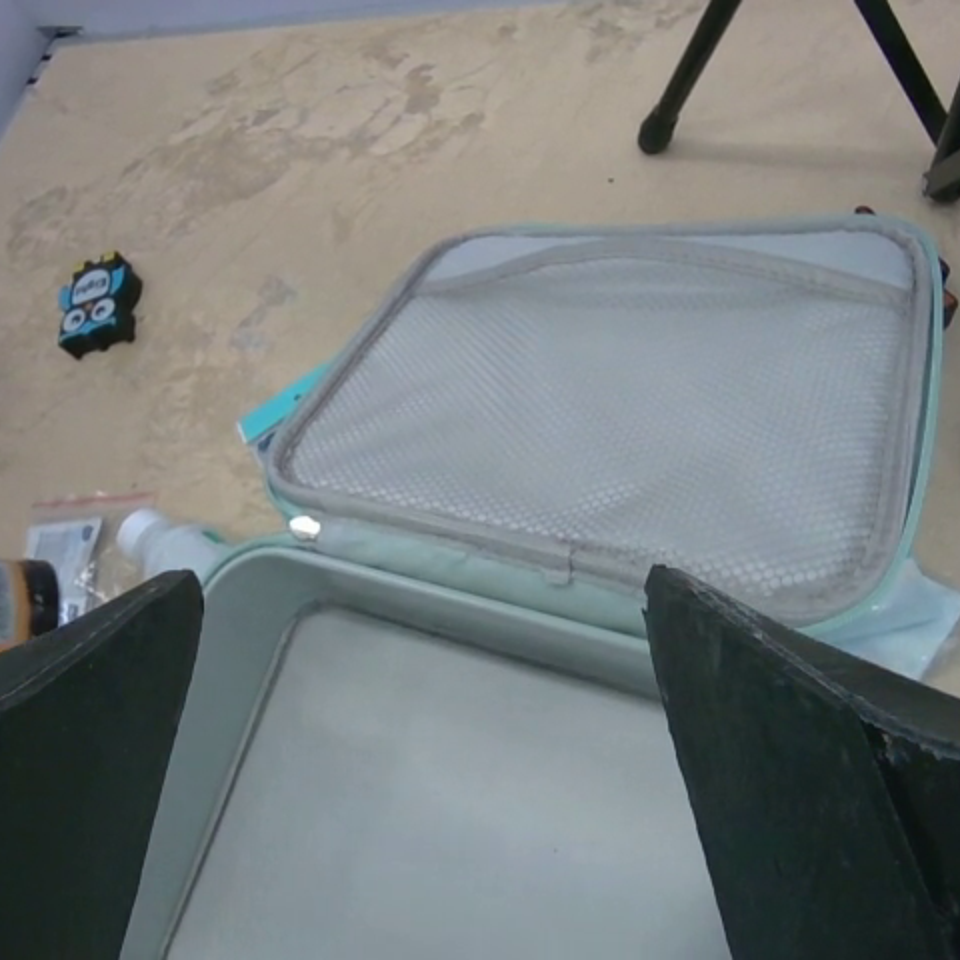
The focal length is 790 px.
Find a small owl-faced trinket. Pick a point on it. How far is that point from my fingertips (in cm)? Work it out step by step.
Where the fingertips would meet: at (418, 587), depth: about 14.9 cm
Small owl-faced trinket: at (93, 305), depth: about 52.2 cm
Forward = object depth - fingertip depth = 52.2 - 14.9 = 37.3 cm
Right of the fingertips: about -22.1 cm
Down from the fingertips: about -14.3 cm
Total distance = sqrt(forward^2 + right^2 + down^2) = sqrt(37.3^2 + (-22.1)^2 + (-14.3)^2) = 45.7 cm
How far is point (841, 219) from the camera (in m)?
0.365
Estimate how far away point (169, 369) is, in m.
0.501
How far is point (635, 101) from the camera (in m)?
0.466
